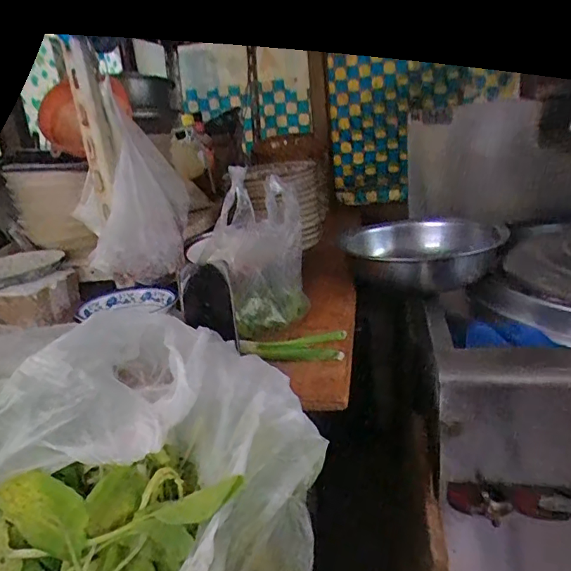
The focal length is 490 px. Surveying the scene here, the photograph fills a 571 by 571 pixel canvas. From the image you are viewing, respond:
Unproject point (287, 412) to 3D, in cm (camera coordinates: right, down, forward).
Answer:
(0.3, 13.3, 51.6)

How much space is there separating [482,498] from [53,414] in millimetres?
673

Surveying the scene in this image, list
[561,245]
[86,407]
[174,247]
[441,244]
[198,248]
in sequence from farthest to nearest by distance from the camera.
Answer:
1. [441,244]
2. [561,245]
3. [198,248]
4. [174,247]
5. [86,407]

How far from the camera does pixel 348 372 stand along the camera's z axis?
68.7 centimetres

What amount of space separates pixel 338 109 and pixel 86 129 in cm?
106.0

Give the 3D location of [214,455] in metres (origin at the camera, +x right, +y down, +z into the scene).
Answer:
(-0.069, 0.163, 0.472)

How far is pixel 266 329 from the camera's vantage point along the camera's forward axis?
0.800m

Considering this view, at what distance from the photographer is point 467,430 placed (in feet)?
2.452

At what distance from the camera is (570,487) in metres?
0.753

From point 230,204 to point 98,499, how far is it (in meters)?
0.532

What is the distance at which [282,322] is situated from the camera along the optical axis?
0.812 meters

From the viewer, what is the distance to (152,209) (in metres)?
0.778

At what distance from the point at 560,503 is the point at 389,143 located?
4.398 ft

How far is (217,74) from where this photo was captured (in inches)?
67.58

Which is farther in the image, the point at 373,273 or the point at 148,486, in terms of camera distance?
the point at 373,273

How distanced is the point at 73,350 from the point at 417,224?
86.7 cm

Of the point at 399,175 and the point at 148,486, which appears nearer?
the point at 148,486

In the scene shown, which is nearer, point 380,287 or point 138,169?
point 138,169

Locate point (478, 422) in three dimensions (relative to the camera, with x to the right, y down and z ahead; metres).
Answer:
(0.291, 0.207, 0.741)

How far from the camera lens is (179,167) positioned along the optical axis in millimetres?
1217

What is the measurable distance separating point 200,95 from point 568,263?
4.284 ft

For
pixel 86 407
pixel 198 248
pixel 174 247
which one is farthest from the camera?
pixel 198 248

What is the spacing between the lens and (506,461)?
76.2 centimetres
